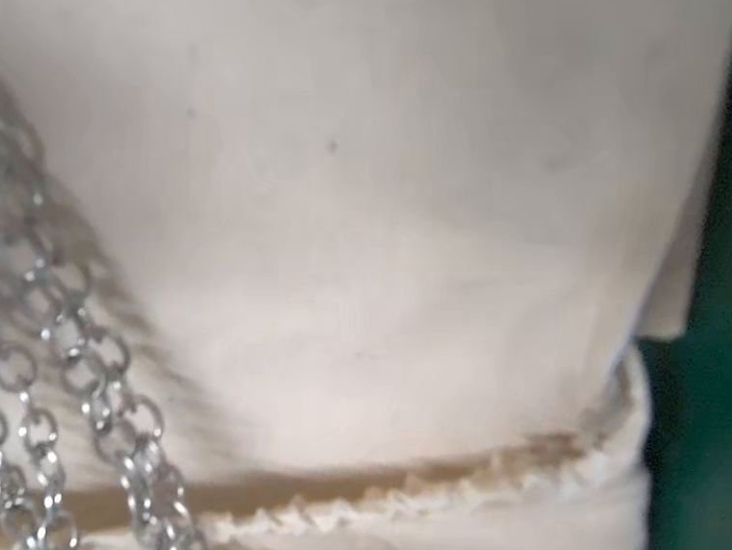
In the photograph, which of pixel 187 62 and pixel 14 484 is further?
pixel 14 484

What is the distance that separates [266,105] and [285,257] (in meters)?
0.02

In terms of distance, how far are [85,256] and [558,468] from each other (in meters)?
0.06

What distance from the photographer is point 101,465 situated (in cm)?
8.5

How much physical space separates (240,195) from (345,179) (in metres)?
0.01

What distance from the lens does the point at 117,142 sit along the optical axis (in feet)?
0.20

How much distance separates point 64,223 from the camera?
0.211 feet

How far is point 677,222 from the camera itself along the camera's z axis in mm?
69

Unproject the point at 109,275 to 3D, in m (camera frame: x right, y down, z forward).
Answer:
(-0.029, 0.000, 0.069)

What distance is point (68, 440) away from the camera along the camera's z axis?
8.2 cm

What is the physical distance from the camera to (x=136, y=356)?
0.08 m

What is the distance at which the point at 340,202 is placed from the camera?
6.7cm

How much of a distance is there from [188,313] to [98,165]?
1.9 centimetres

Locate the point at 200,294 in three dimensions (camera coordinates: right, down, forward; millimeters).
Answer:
(-19, 2, 72)

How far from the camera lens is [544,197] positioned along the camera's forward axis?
67 mm

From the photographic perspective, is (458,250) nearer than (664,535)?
Yes
